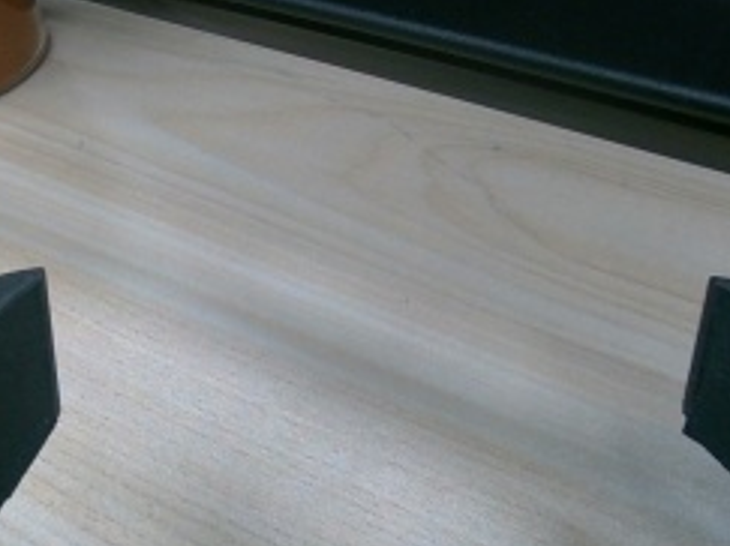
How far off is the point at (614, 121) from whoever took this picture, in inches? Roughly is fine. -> 9
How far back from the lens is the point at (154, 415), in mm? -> 157
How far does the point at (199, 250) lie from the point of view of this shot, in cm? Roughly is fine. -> 19
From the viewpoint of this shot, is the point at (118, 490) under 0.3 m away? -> Yes.
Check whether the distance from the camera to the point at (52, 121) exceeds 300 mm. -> No.
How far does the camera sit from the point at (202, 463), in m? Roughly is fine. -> 0.15
